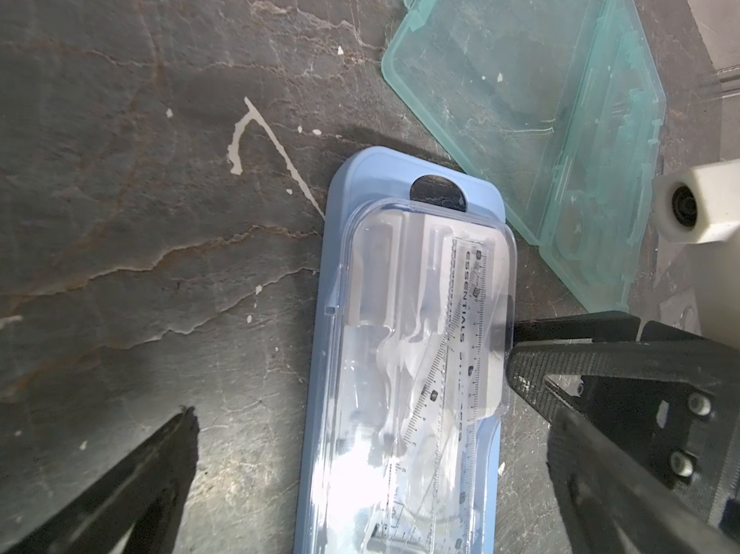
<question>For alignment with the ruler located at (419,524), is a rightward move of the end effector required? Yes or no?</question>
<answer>Yes.</answer>
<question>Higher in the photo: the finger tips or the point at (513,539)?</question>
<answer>The finger tips.</answer>
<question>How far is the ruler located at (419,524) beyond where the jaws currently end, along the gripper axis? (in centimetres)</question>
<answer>2.2 centimetres.</answer>
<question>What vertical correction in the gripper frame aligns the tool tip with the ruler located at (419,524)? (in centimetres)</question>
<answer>Down 8.4 centimetres.</answer>
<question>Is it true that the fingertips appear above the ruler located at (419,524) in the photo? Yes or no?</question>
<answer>Yes.</answer>
